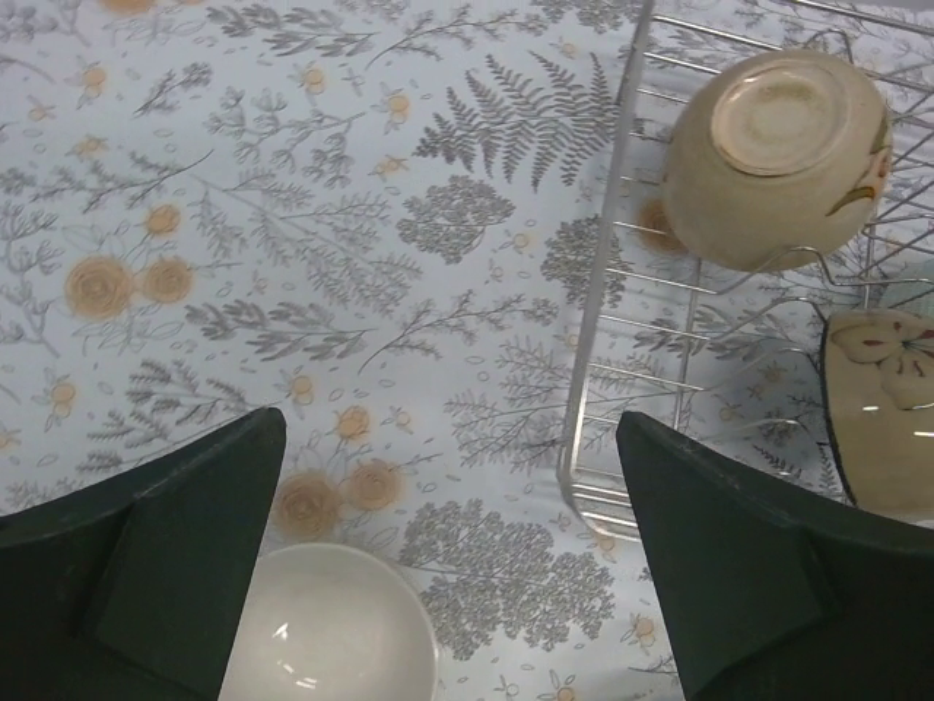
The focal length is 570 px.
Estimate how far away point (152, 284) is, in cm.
34.6
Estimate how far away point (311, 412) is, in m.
0.34
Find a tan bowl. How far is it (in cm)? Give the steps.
Location: (780, 152)
Endpoints: (777, 51), (777, 269)
Span in the image = 269 - 51 = 218 px
Physical span: about 10.6 cm
Distance = focal length * physical span / span in the image = 570 * 10.6 / 218 = 27.7 cm
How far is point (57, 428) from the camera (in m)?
0.33
